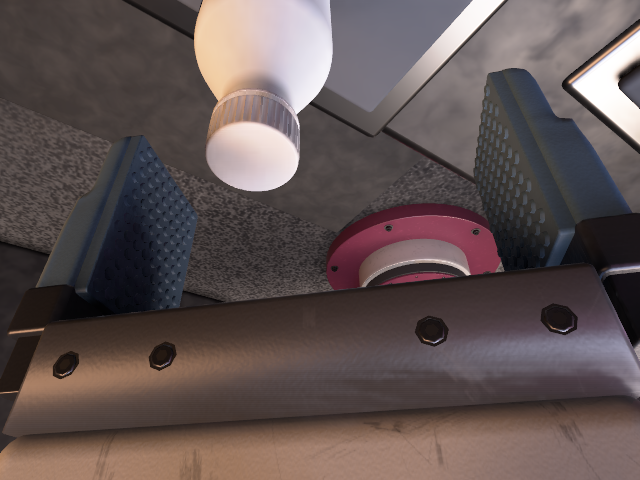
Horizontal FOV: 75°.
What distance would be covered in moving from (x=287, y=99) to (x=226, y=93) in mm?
22

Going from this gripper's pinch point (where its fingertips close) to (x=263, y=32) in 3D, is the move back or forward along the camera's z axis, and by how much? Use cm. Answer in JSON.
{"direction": "forward", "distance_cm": 2.5}

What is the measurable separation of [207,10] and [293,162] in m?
0.074

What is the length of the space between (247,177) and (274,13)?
0.063m

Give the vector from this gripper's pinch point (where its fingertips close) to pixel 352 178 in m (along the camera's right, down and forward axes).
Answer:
(0.083, -0.130, 0.934)

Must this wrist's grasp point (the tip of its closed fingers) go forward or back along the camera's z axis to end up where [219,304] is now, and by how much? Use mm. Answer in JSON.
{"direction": "back", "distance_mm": 56}

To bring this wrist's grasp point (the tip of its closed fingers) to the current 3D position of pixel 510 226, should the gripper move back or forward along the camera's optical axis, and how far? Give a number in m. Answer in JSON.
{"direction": "back", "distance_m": 0.025}

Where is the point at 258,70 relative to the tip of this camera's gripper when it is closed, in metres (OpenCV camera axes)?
(-0.022, -0.035, 0.022)

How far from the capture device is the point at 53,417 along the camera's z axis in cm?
6.6

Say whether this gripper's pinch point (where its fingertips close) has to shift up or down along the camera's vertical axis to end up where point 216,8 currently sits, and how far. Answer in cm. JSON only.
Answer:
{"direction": "up", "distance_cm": 6.3}

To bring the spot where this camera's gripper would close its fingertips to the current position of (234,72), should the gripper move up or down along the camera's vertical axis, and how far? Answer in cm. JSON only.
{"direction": "up", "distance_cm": 3.5}

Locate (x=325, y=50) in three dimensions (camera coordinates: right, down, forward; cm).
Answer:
(0.2, -7.9, 17.4)

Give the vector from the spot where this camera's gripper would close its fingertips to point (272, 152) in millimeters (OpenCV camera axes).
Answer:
(-15, -3, 12)

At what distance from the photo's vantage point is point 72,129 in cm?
95.0

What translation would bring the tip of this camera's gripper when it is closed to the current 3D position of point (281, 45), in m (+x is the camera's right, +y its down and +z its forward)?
(-0.014, -0.046, 0.027)

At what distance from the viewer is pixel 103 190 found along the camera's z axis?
10.8 centimetres

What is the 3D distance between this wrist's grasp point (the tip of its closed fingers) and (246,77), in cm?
4.7

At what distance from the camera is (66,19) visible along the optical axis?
735 millimetres

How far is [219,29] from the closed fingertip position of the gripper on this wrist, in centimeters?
7.2

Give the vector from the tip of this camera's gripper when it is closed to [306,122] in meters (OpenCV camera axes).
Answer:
(-0.029, -0.232, 0.792)
